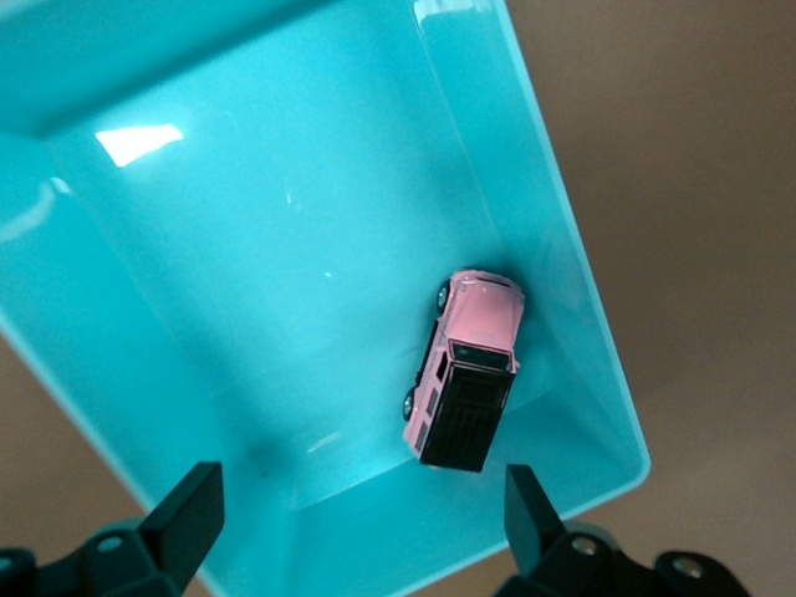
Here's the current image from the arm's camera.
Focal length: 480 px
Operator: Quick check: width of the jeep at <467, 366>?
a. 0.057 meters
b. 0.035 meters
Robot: a
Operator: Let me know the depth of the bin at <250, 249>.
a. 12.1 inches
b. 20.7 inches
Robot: a
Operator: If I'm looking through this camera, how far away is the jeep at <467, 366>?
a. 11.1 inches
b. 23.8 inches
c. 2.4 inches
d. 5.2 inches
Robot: a
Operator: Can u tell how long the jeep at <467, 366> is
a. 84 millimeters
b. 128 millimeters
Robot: b
